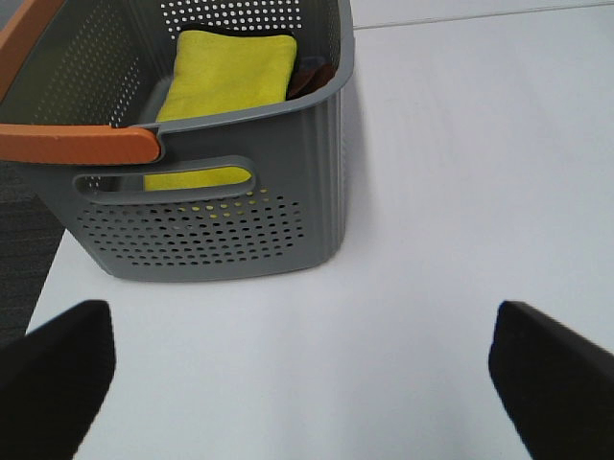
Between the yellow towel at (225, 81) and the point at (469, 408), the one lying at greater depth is the yellow towel at (225, 81).
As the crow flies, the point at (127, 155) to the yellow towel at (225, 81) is 12 inches.
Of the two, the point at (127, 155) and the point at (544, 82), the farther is the point at (544, 82).
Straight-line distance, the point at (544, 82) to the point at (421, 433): 17 inches.
